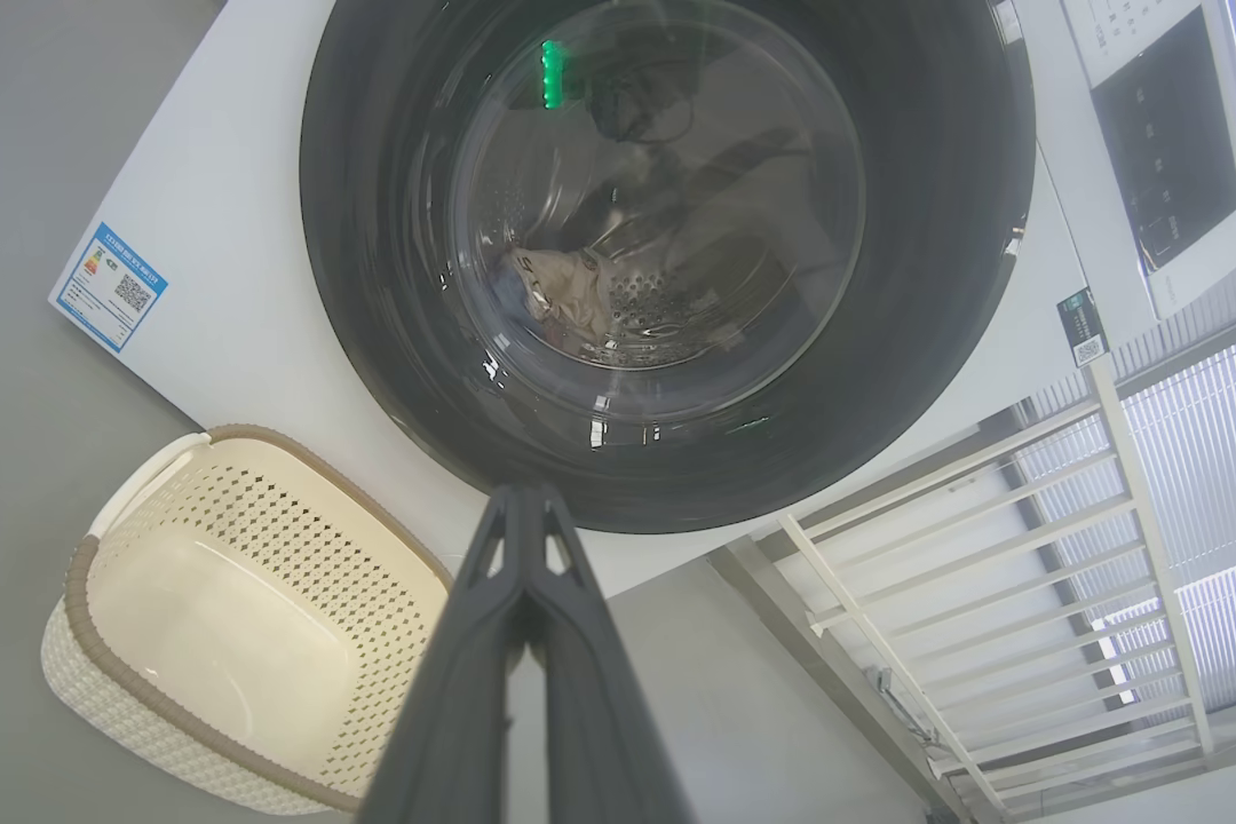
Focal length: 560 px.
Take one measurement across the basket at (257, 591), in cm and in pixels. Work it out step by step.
Actual size ≈ 24.9 cm
Endpoints: (171, 774), (319, 460)
Size in pixels = sqrt((319 - 171)^2 + (774 - 460)^2) = 347 px
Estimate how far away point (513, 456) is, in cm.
48.4
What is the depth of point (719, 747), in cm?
109.5
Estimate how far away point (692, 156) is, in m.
0.403
